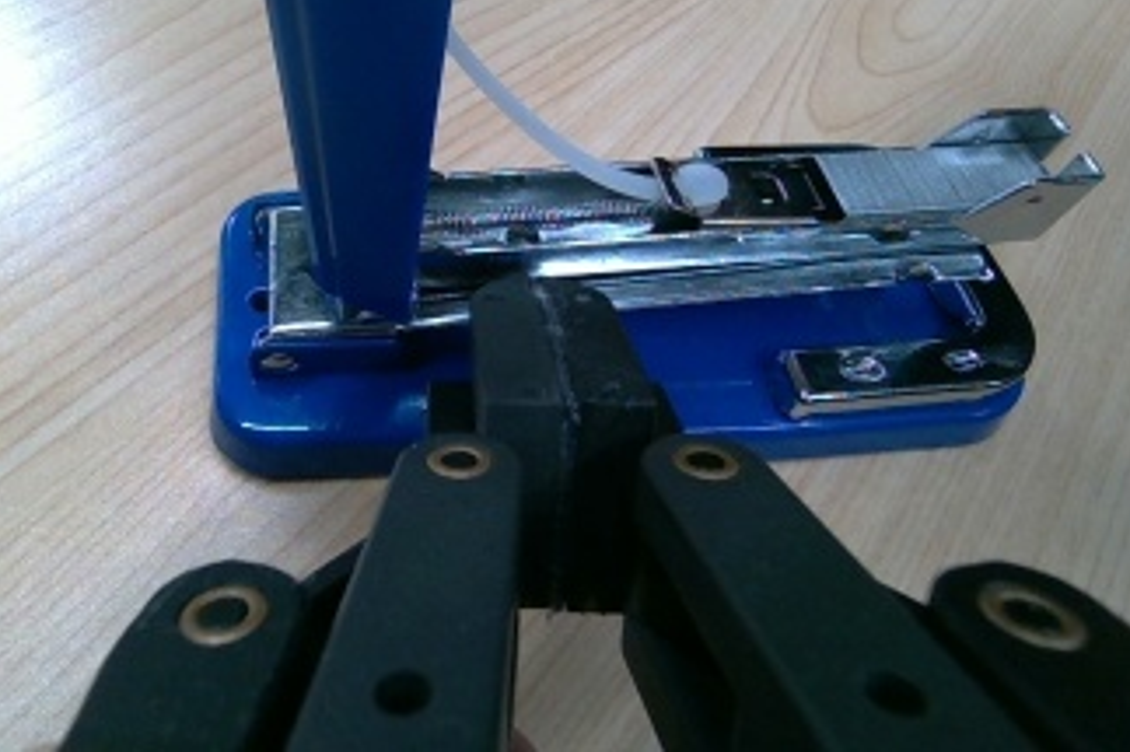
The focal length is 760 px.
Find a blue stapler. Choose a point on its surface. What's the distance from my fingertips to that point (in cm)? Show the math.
Where the fingertips would meet: pixel (526, 346), depth ≈ 11.2 cm
Blue stapler: pixel (827, 323), depth ≈ 12.4 cm
Forward = object depth - fingertip depth = 12.4 - 11.2 = 1.2 cm
Right of the fingertips ≈ 5.1 cm
Down from the fingertips ≈ -0.3 cm
Total distance = sqrt(forward^2 + right^2 + down^2) = sqrt(1.2^2 + 5.1^2 + (-0.3)^2) = 5.2 cm
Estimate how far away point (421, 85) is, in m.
0.079
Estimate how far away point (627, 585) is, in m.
0.076
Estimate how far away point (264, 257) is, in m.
0.120
